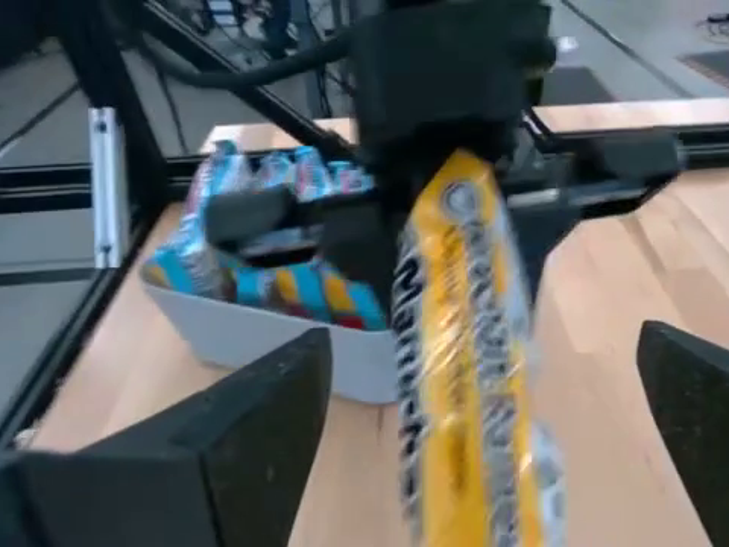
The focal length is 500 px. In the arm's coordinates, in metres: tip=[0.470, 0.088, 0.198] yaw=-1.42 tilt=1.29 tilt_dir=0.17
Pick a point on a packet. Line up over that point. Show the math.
Packet: pixel (457, 379)
Where the gripper would land: (482, 407)
Offset right in the picture ≈ -0.006 m
Offset up in the picture ≈ 0.007 m
Picture right, in the arm's axes = (cos(yaw), sin(yaw)) = (cos(-1.42), sin(-1.42)) = (0.150, -0.989)
Picture up, in the arm's axes = (-sin(yaw), cos(yaw)) = (0.989, 0.150)
Move = offset right × picture right + offset up × picture up = -0.006 × (0.150, -0.989) + 0.007 × (0.989, 0.150) = (0.006, 0.007) m
Goal = tip + move = (0.470, 0.088) + (0.006, 0.007) = (0.476, 0.095) m
Length of the move = √(0.006² + 0.007²) = 0.009 m
Lined up already (within 0.02 m)? 0.009 < 0.02, so yes
